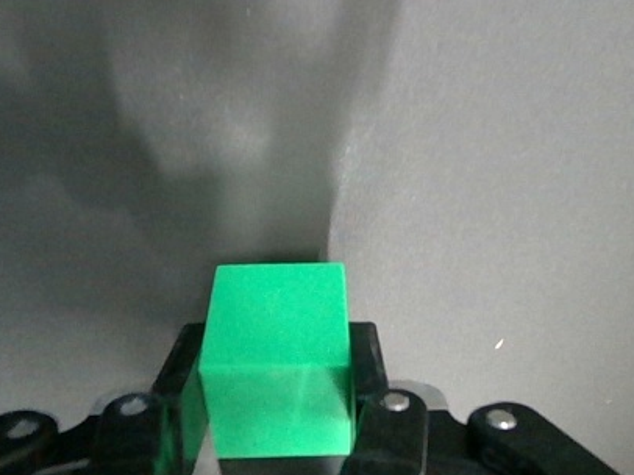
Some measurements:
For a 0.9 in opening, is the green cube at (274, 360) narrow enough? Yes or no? no
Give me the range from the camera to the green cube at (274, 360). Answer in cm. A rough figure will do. I'd estimate 14 cm.
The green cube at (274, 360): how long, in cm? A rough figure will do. About 5 cm, I think.
